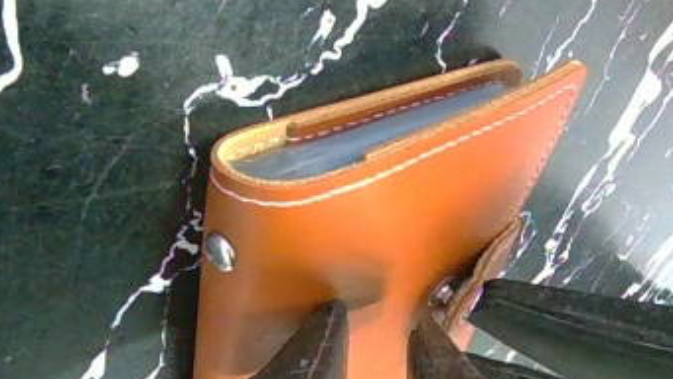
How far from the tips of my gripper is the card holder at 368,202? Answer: About 3.5 centimetres from the card holder at 368,202.
